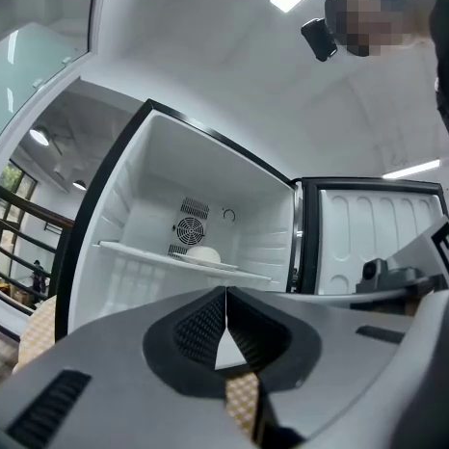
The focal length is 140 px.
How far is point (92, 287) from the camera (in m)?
0.175
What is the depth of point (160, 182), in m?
0.402
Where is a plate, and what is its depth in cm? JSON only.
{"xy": [192, 259], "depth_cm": 28.1}
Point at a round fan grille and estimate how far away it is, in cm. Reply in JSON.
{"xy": [190, 230], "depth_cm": 42.2}
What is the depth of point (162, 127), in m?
0.241
